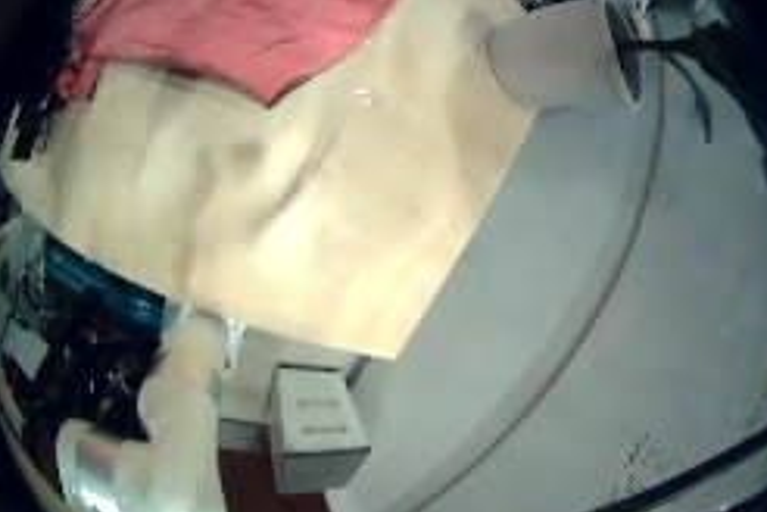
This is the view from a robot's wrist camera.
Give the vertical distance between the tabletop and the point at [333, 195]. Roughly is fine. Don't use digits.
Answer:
zero centimetres
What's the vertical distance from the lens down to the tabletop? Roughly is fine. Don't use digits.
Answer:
thirty-one centimetres
